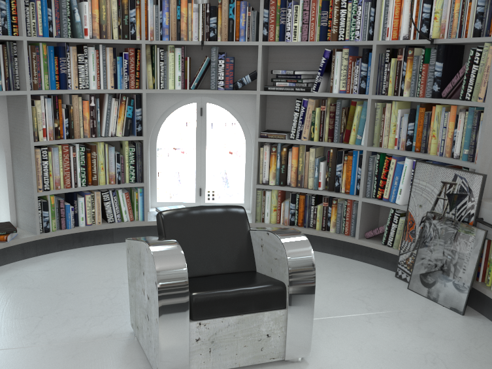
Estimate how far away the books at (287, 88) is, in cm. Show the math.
Edges: (263, 88), (311, 89)
Physical span ≈ 39.1 cm
Apparent span = √((311 - 263)² + (89 - 88)²) = 48 px
Focal length ≈ 580 px
Depth = focal length · physical span / apparent span = 580 · 39.1 / 48 = 472.5 cm
